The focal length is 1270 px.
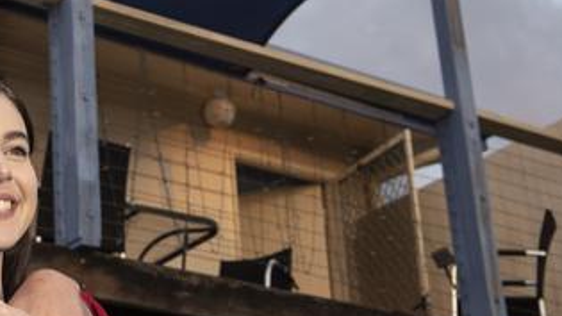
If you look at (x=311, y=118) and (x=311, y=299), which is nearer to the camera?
(x=311, y=299)

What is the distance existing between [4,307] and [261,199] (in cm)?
868

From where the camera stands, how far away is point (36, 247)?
4454 mm

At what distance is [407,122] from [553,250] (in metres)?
5.27

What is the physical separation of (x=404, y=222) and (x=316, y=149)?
3.15 feet

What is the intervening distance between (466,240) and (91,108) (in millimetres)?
2085

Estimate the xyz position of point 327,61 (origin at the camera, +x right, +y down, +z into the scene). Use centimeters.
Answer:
(39, -82, 1086)

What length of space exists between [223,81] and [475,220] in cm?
409

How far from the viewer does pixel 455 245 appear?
6.14 meters

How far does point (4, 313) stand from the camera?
1908 mm

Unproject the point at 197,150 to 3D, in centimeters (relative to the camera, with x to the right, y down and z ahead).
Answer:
(-65, -6, 993)

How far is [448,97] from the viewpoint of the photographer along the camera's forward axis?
21.0 feet

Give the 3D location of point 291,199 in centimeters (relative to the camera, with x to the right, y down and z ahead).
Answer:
(9, 35, 1077)

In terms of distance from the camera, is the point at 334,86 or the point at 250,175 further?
the point at 250,175

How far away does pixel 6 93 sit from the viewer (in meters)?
2.38

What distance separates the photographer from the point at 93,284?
4667mm

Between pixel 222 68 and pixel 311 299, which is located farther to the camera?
pixel 222 68

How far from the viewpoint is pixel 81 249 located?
15.3ft

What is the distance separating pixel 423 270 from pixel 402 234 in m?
1.07

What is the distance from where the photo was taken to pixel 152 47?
826 cm

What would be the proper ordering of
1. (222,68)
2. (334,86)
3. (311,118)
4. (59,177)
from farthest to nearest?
(311,118) > (222,68) > (334,86) > (59,177)

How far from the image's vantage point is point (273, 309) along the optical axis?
5234mm

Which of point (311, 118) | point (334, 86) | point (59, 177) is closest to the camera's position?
point (59, 177)
